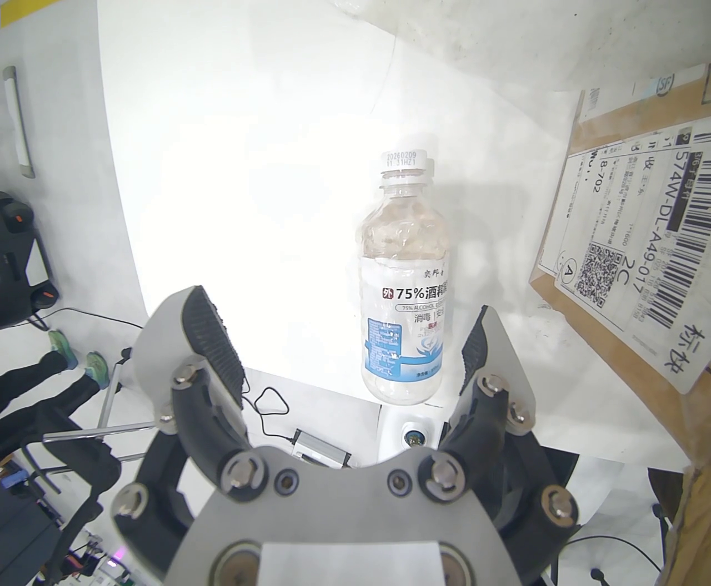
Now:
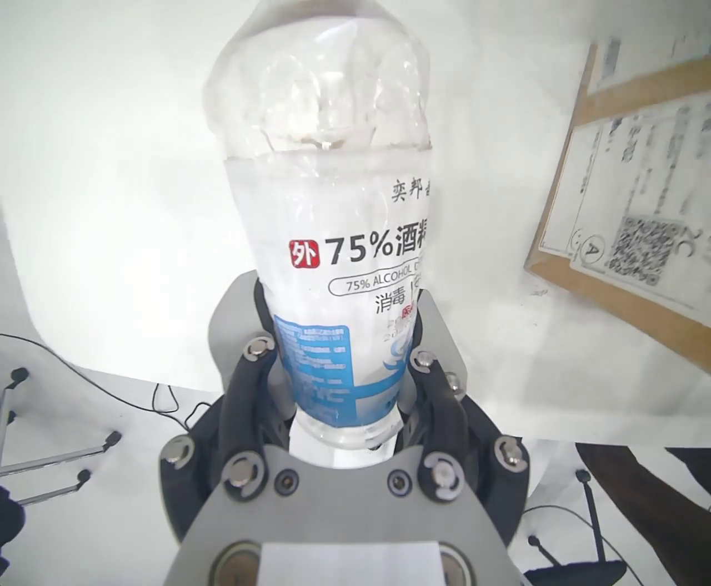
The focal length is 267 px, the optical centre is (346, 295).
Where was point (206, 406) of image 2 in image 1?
[271, 390]
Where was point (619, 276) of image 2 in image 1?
[581, 297]
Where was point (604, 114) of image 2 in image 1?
[587, 146]
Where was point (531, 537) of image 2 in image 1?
[594, 570]
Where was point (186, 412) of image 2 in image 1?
[256, 395]
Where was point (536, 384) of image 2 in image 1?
[553, 394]
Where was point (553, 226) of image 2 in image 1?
[548, 246]
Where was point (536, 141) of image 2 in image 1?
[532, 170]
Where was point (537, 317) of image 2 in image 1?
[547, 328]
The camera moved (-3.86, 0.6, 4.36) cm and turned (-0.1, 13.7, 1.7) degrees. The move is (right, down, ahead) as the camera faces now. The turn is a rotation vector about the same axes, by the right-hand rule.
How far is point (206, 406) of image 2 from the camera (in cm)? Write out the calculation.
Same point in image 1: (271, 390)
Lens distortion: small
Without the rotation = (271, 390) rotated by (0.1, -13.7, -1.7) degrees = (199, 403)
Parallax in x = 199 - 206 = -7 px, too small to triangulate
Depth ≈ 102.2 cm
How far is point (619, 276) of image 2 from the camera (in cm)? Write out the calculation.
Same point in image 1: (581, 297)
Lens distortion: too large to triangulate
Depth ≈ 11.6 cm
